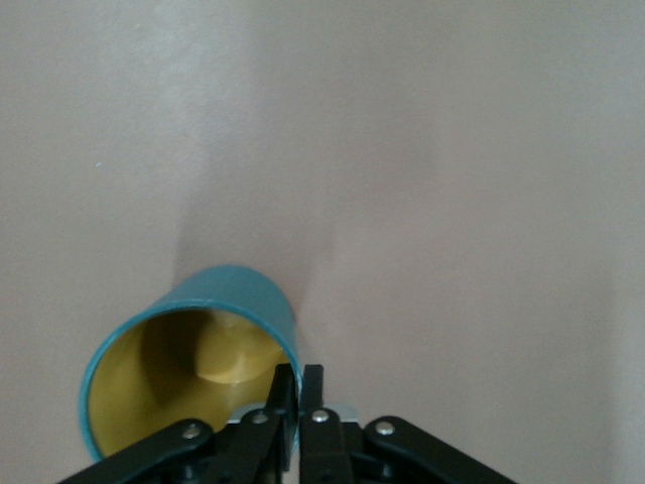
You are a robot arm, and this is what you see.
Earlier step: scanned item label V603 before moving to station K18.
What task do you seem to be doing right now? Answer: Gripping a cup by its rim
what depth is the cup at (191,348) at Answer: 21.4cm.
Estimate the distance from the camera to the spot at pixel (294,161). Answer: 22.4cm.
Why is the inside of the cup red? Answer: The inside of the cup is yellow, not red.
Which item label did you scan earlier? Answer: V603
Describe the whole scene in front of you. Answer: A cup, blue on the outside and yellow on the inside, is at the lower left on a plain greyish-beige surface. Black gripper fingers with silver screws reach in from the bottom edge, closed together at the cup's rim. The rest of the surface is mostly bare, with soft shadows and a faint sheen.
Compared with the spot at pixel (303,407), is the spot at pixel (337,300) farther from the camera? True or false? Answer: True.
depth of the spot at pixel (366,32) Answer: 22.2cm.
